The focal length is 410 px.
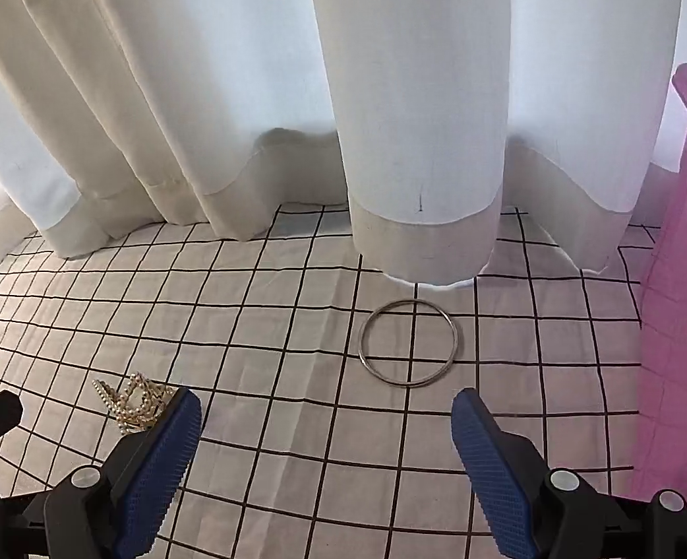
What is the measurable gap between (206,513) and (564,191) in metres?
0.350

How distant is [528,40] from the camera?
22.6 cm

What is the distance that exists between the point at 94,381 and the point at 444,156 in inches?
12.17

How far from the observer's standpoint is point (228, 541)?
210 millimetres

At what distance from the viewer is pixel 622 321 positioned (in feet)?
0.862

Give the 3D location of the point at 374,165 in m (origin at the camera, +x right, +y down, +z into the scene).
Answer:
(0.019, -0.070, 0.245)

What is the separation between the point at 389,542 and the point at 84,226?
44.6cm

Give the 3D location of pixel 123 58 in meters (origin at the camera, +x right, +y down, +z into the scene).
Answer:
(-0.175, -0.182, 0.259)

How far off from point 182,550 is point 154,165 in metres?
0.327

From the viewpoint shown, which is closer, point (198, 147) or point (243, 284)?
point (198, 147)

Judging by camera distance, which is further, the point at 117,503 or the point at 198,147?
the point at 198,147

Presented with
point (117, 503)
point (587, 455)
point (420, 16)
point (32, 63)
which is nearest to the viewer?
point (117, 503)

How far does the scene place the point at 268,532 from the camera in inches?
8.36

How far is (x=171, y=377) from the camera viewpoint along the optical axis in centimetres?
29.8

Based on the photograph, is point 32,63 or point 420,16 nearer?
point 420,16

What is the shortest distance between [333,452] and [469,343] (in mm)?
121

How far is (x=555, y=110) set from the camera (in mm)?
252

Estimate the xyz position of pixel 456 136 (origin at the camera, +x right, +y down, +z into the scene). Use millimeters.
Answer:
(65, -82, 217)

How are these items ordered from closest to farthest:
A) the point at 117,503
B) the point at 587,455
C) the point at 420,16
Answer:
the point at 117,503 → the point at 420,16 → the point at 587,455

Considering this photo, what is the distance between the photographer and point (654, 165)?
270 mm

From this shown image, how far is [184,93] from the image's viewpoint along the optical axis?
26.1 centimetres

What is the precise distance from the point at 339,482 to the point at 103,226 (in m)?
0.389

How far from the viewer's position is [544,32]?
0.701 ft
